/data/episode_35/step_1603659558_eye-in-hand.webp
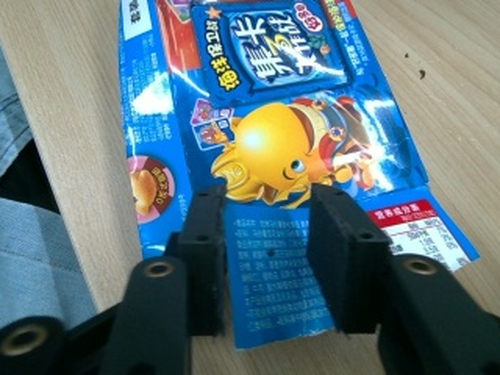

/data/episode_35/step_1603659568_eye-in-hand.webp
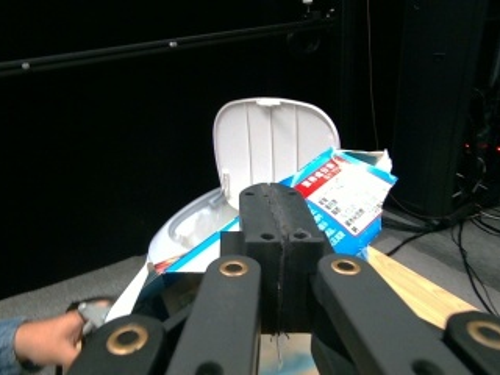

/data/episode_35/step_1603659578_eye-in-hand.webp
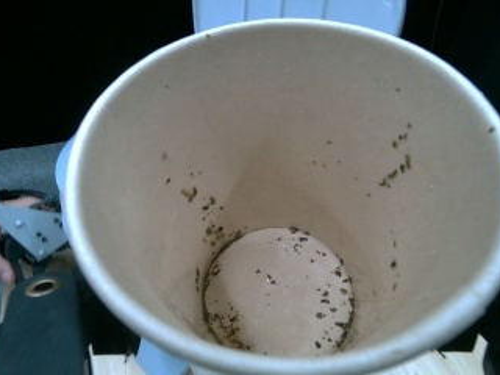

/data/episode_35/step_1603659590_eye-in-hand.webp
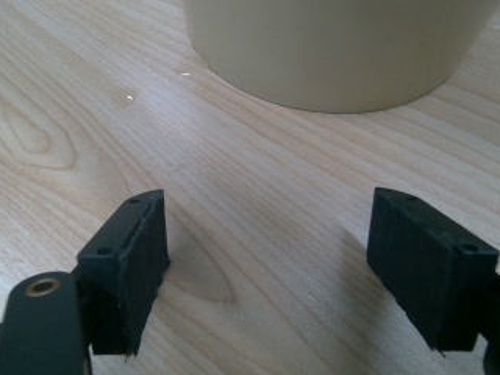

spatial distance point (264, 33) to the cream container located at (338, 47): 25 mm
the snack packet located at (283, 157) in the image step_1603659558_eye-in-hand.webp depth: 130 mm
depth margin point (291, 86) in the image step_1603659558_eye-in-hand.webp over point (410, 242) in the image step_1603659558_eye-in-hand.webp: 30 mm
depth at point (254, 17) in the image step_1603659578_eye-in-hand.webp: 251 mm
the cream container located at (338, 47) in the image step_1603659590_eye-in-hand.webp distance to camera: 113 mm
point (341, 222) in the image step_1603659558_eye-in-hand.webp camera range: 76 mm
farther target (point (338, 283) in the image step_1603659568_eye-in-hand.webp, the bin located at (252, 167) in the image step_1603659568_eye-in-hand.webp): The bin located at (252, 167) in the image step_1603659568_eye-in-hand.webp
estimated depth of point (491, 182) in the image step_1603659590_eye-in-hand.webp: 123 mm
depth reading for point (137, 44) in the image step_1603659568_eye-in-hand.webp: 1189 mm
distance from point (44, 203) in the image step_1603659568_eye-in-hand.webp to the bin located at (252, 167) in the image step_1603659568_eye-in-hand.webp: 1124 mm
